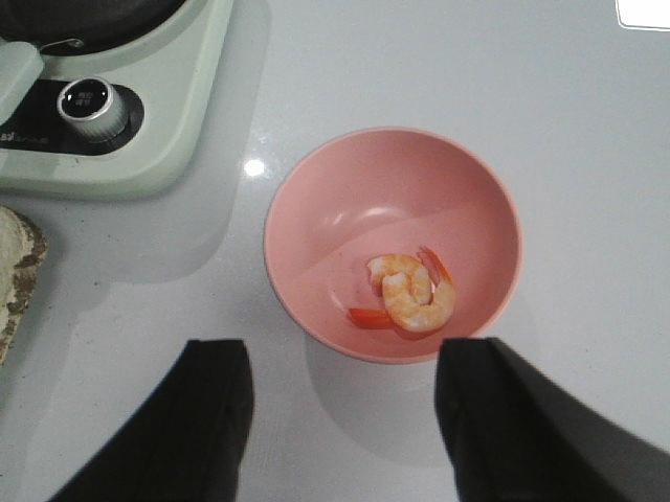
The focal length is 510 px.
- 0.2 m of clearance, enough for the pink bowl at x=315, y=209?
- Yep.
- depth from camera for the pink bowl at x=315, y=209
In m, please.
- Roughly 0.307 m.
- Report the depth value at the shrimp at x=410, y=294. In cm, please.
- Roughly 29.8 cm.
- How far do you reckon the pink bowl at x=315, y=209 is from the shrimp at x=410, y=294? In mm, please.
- Roughly 75 mm.
